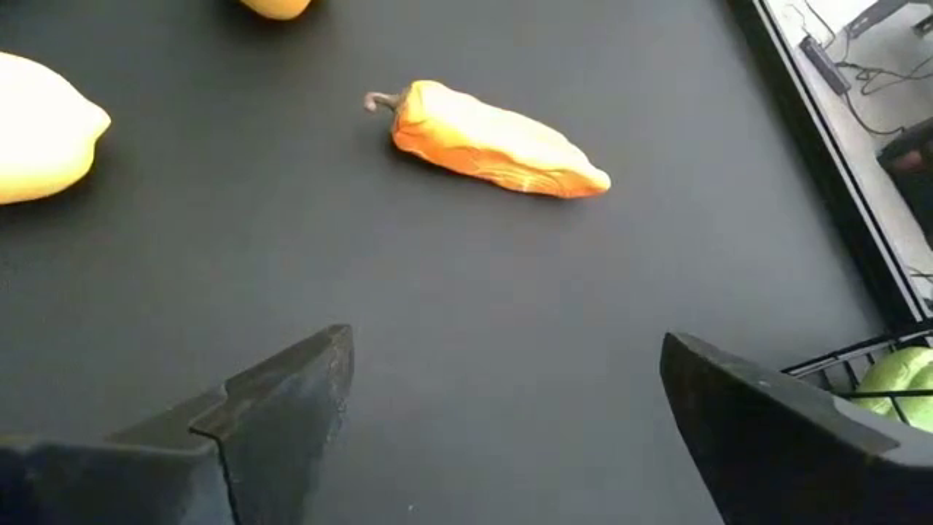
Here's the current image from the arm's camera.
fingertip approach offset of the pepper at pixel <471, 137> (inches):
5.9
the yellow lemon at pixel <53, 123> distance along gripper axis (inches):
3.3
the yellow lemon at pixel <53, 123> left-right relation to gripper:
left
sideways and up-down end effector shift to the pepper at pixel <471, 137> (inches):
left by 0.4, up by 1.2
Hand cam up/down from the tool axis for the yellow lemon at pixel <53, 123>:
up
